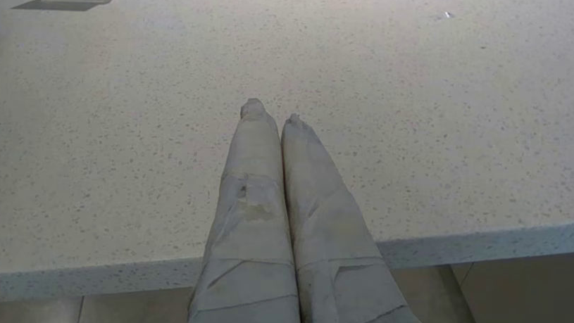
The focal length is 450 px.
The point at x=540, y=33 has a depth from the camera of 521 millimetres.
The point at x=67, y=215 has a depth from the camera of 326 millimetres.
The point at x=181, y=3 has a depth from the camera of 571 millimetres.
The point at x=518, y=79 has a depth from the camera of 458 millimetres.
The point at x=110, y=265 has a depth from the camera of 300 millimetres.
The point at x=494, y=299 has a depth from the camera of 1052 millimetres.
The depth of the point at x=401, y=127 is 406 millimetres.
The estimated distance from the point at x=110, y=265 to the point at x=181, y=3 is 383 millimetres.
